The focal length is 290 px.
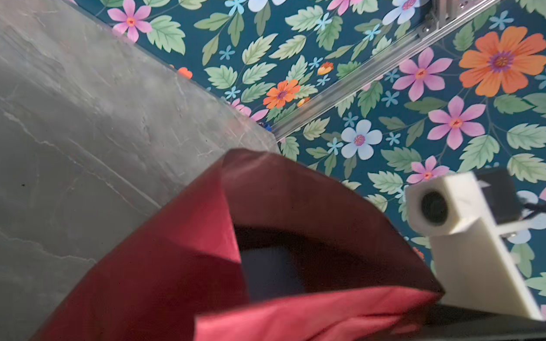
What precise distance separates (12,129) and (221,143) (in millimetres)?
318

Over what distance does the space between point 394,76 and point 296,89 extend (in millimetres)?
216

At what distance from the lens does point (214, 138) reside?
1.588ft

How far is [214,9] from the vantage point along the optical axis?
0.462 m

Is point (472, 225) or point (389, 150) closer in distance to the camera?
point (472, 225)

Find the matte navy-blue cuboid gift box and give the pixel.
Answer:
[268,269]

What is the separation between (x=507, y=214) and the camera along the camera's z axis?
0.188m

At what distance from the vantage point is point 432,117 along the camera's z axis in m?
0.699

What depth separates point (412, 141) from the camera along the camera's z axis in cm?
70.7

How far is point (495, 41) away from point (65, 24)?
0.745 meters

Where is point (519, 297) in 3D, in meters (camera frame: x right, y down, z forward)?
(0.122, 0.061, 0.167)

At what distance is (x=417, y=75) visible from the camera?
72.6 centimetres

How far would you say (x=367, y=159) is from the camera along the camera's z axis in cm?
74.1

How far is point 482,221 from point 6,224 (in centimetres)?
29.0

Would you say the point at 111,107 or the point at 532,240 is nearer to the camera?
the point at 111,107

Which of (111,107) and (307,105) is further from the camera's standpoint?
(307,105)

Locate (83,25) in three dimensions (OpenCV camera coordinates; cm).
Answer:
(-22.0, -15.7, 32.4)

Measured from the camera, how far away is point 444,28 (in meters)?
0.705
